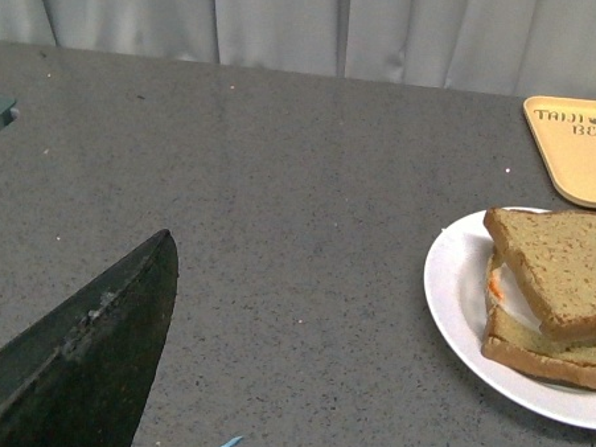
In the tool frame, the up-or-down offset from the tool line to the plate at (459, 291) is 0.230m down.
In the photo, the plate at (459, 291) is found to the right of the gripper.
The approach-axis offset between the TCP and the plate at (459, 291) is 0.220m.
